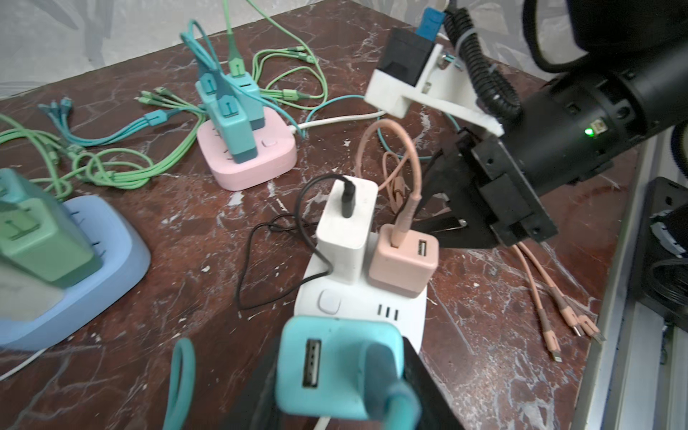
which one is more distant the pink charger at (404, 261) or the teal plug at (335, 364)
It's the pink charger.
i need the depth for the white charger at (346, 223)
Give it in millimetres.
Somewhere near 156 millimetres.
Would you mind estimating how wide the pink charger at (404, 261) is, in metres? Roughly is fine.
I'd estimate 0.04 metres.
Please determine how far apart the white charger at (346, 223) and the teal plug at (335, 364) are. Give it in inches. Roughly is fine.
It comes to 4 inches.
